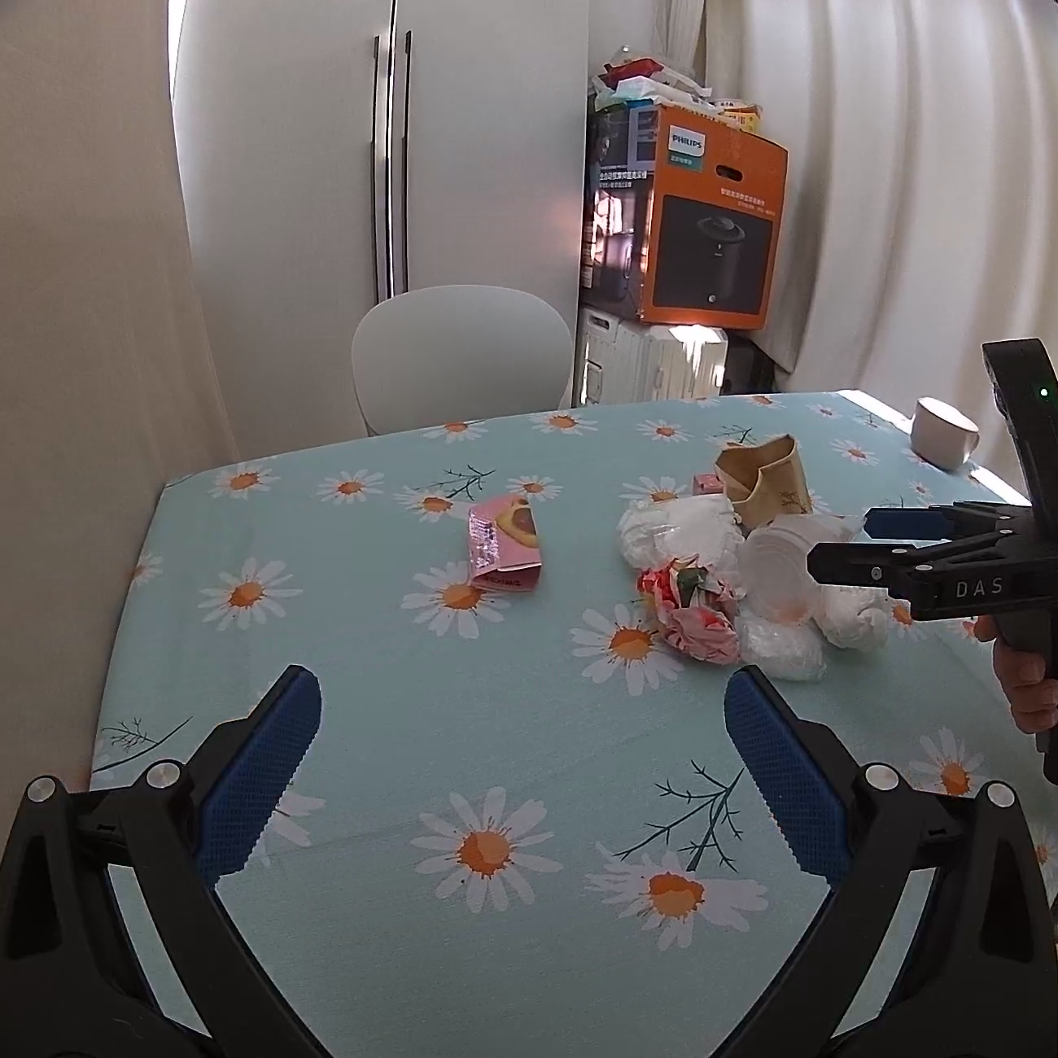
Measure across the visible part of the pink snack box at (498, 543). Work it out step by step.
True span: about 4.2 cm
Edge pixels: (469, 544), (538, 542)
Span in the image = sqrt((538 - 469)^2 + (544 - 542)^2) = 69 px
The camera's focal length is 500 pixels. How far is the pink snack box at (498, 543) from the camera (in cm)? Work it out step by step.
Depth = focal length * true span / span in the image = 500 * 4.2 / 69 = 30.4 cm
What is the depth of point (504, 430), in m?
0.477
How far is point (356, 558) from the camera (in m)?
0.313
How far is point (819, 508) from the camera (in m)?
0.384
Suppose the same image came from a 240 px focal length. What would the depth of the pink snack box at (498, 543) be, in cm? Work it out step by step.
Depth = focal length * true span / span in the image = 240 * 4.2 / 69 = 14.6 cm
